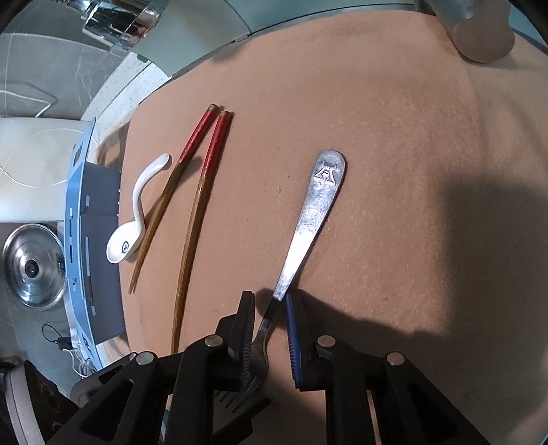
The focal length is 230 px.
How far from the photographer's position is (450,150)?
0.254 feet

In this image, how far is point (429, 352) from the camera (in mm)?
77

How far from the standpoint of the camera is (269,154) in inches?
4.91

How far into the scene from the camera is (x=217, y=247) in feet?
0.468

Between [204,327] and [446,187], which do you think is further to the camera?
[204,327]

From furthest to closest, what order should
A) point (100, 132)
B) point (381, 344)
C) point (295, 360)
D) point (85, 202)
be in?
point (100, 132) > point (85, 202) > point (381, 344) > point (295, 360)

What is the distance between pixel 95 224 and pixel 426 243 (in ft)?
1.090

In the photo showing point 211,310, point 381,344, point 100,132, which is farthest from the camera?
point 100,132

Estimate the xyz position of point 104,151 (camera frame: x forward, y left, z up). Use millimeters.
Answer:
(347, 340, 150)

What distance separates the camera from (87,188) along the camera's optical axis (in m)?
0.215

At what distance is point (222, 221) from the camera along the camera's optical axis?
0.463 ft

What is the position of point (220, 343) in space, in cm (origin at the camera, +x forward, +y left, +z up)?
(7.2, 1.9, -4.4)

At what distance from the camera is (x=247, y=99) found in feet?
0.441

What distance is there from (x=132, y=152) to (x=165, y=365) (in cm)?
26.3

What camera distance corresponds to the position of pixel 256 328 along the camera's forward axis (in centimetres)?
12.5

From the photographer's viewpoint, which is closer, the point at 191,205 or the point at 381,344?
the point at 381,344

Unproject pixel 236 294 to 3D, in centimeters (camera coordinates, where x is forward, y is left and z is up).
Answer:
(13.4, 2.3, -4.4)

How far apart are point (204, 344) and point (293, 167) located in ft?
0.307

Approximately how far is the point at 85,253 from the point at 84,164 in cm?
11.4

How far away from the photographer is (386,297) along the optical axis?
9.2cm

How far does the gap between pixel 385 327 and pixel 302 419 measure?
0.088 meters

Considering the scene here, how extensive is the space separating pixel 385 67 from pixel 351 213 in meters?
0.086

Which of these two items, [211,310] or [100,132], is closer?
[211,310]
